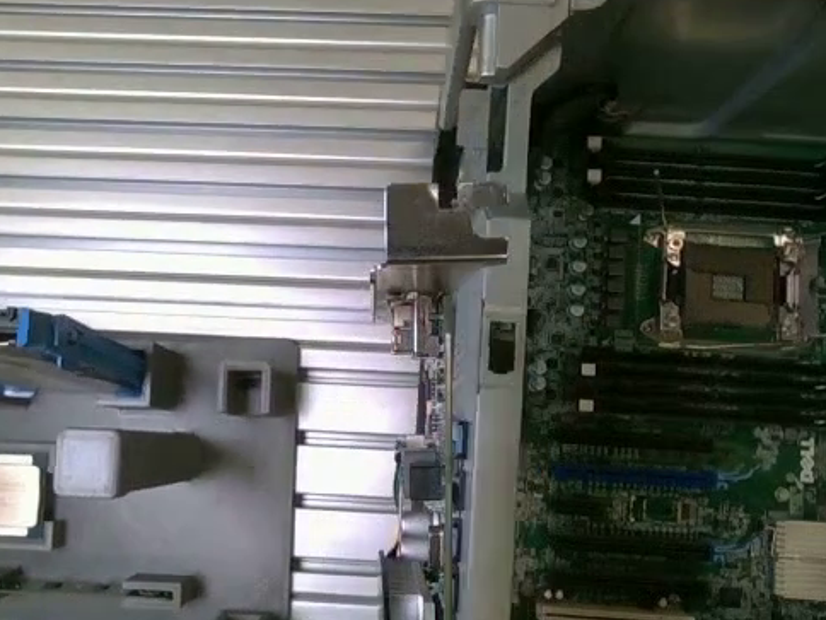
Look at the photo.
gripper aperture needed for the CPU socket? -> Approximately 3.5in.
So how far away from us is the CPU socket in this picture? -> Approximately 15.7in.
